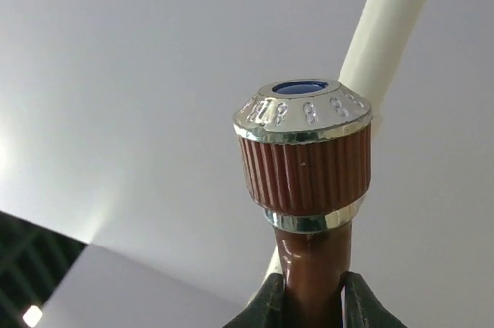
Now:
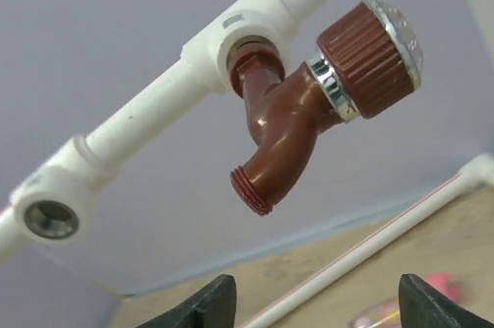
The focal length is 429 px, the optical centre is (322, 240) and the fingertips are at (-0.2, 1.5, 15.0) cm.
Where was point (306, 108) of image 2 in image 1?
[291, 253]
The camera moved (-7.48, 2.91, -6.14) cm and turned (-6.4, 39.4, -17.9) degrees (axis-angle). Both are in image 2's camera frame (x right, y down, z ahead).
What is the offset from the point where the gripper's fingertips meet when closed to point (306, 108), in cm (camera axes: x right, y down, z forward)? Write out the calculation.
Match in image 1: (291, 253)
Lens distortion: small
With the camera's turn undone = (291, 253) rotated by (6.4, -39.4, 17.9) degrees = (-75, 126)
Parallax in x = -75 - 306 = -381 px
Pixels from centre = -75 - 322 = -397 px
Depth = (focal length * move right - pixels from centre * move ahead) / parallax = (429 * (-7.48) - (-397) * (-6.14)) / (-381) = (-3208.92 - 2437.58) / (-381) = -5646.5 / (-381) = 14.8 cm
Right of the camera = (x - centre x) * depth / focal length = (306 - 322) * 14.8 / 429 = -0.6 cm
Down from the camera = (y - centre y) * depth / focal length = (108 - 240) * 14.8 / 429 = -4.6 cm
Offset = (right, down, depth) - fingertips = (-0.6, -4.6, 14.8) - (-0.2, 1.5, 15.0) = (-0.4, -6.1, -0.2) cm
Would the fingertips close on that exact spot? no
